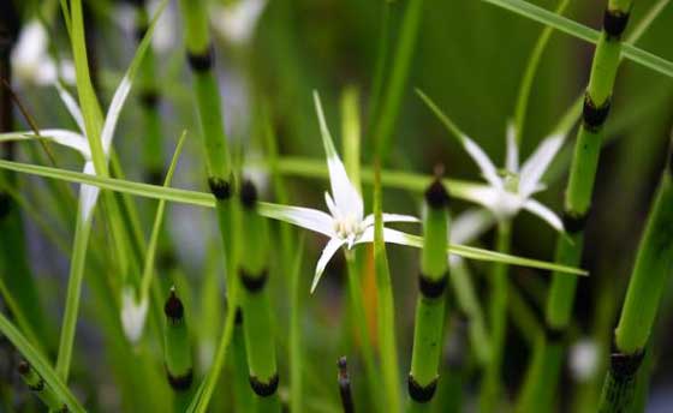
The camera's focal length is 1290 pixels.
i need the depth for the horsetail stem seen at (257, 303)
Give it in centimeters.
Looks like 44 cm.
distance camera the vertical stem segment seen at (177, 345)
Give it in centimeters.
Maybe 48 cm.
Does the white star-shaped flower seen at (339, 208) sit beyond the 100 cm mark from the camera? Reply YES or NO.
NO
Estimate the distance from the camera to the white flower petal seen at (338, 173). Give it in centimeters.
That's 50 cm.
